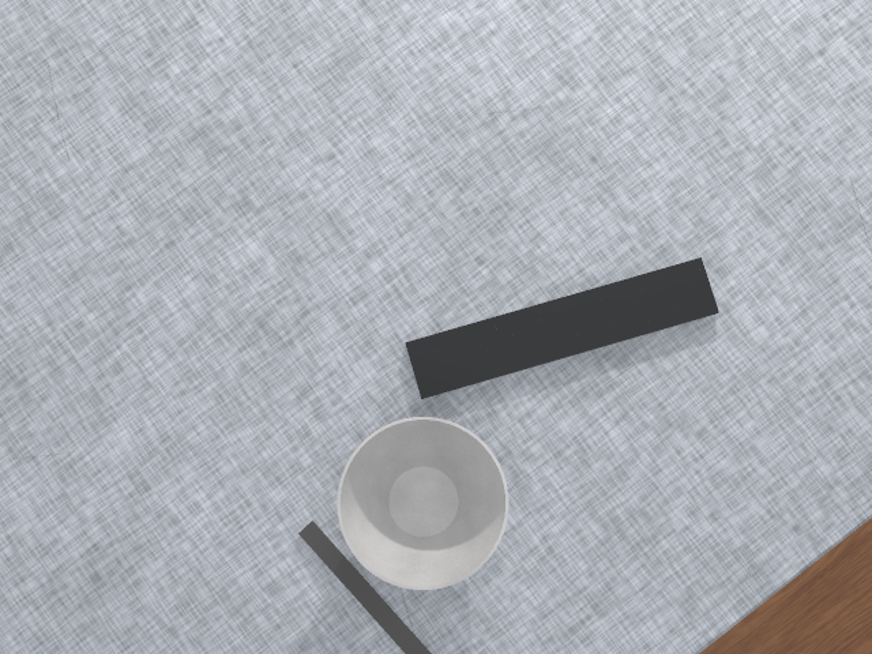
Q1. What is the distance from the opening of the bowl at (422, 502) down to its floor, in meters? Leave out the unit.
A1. 0.034

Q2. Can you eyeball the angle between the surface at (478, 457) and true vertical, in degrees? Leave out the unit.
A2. 32

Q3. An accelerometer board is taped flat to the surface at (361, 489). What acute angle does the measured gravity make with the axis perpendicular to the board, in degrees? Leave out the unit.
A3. 55

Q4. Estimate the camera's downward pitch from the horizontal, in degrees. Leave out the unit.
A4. 83

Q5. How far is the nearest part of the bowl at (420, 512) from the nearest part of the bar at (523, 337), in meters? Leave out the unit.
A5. 0.026

